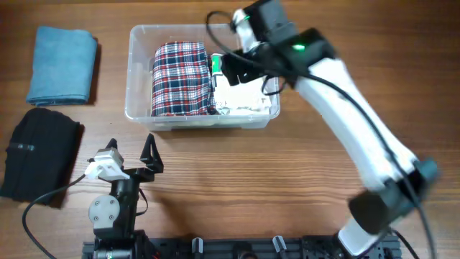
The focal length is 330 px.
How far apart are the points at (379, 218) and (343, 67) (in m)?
0.210
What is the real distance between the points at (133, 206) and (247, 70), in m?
0.360
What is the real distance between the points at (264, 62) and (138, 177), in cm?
35.7
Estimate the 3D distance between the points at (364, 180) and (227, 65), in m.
0.332
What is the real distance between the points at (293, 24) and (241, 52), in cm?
13.5
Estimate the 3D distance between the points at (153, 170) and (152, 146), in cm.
5.3
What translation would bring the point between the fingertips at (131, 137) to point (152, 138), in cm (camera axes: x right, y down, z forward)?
5.1, 0.3, -1.3
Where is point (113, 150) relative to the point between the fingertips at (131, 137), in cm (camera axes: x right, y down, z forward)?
-4.6, 3.2, 0.9
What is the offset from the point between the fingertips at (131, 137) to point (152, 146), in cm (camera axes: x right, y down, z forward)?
5.2, 2.0, -1.8
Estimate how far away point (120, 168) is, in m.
0.695
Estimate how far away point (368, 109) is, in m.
0.447
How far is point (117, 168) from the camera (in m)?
0.689
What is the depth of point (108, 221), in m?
0.580
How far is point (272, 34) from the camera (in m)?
0.513
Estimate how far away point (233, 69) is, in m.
0.648
